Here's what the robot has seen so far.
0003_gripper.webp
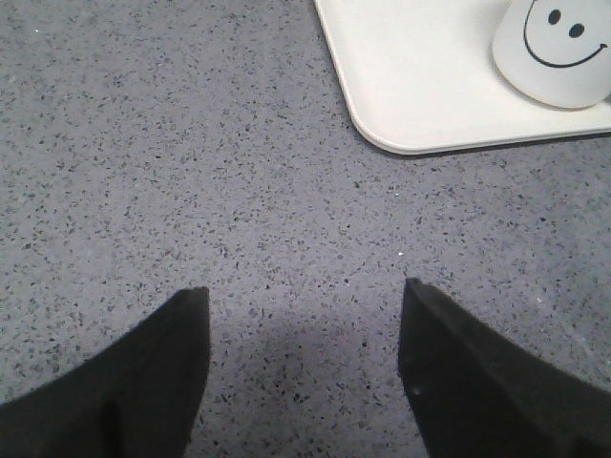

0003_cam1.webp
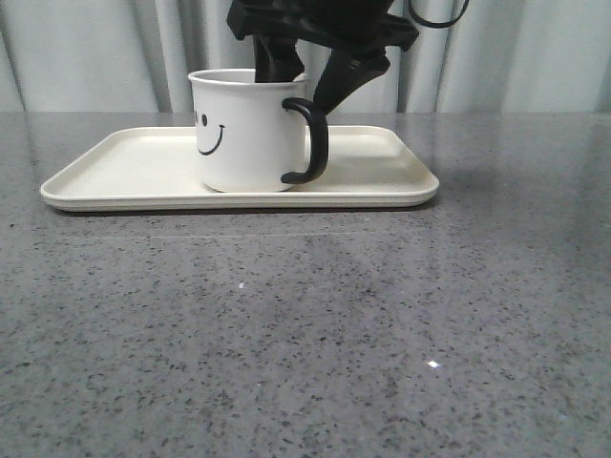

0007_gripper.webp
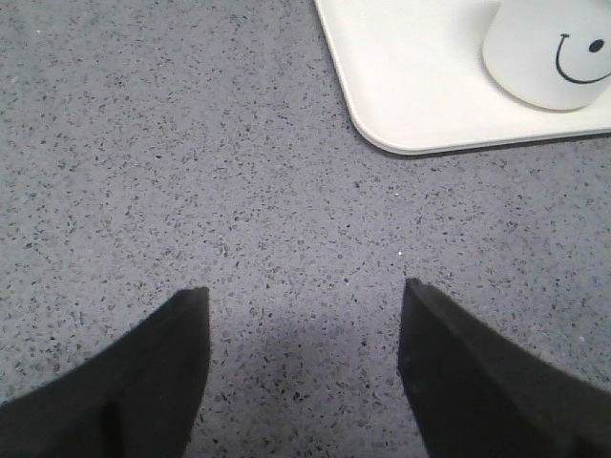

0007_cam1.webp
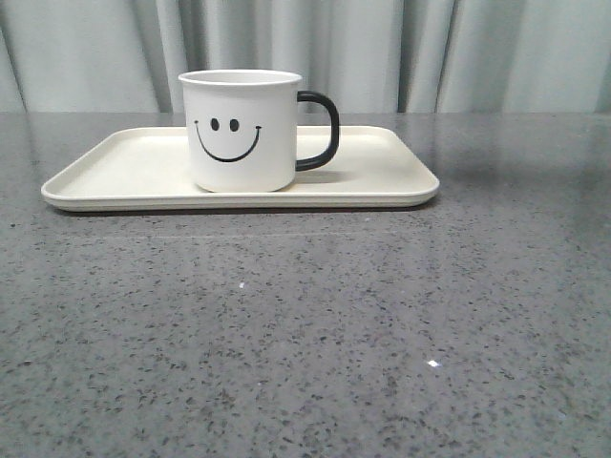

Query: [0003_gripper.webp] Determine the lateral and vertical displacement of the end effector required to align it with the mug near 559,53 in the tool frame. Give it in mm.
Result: right by 153 mm, up by 60 mm
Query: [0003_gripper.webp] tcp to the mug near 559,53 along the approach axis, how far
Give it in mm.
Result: approx. 197 mm
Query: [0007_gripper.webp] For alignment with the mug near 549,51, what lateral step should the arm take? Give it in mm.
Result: right by 149 mm
